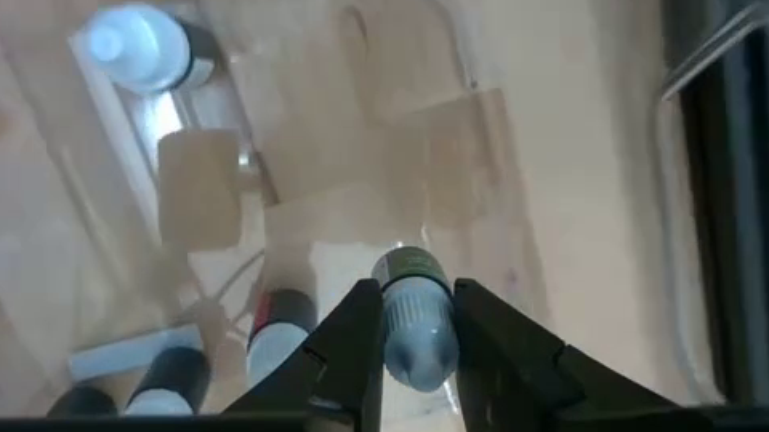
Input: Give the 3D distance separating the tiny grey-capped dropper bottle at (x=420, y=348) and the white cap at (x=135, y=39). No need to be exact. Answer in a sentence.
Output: I'd say 8 centimetres.
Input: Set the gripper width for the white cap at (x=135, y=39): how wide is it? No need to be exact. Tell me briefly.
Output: Roughly 2 centimetres.
